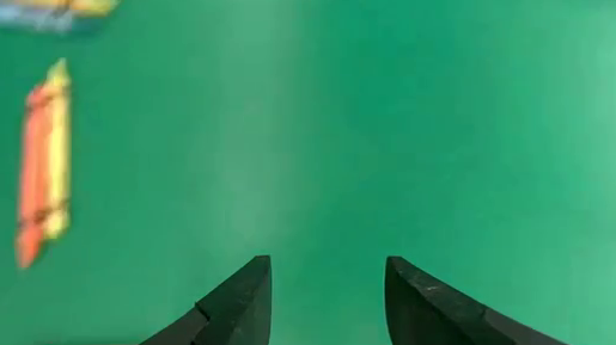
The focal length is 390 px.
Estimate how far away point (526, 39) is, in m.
0.21
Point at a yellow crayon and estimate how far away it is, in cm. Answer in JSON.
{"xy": [58, 79], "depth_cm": 20.8}
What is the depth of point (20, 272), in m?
0.20
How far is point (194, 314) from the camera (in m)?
0.07
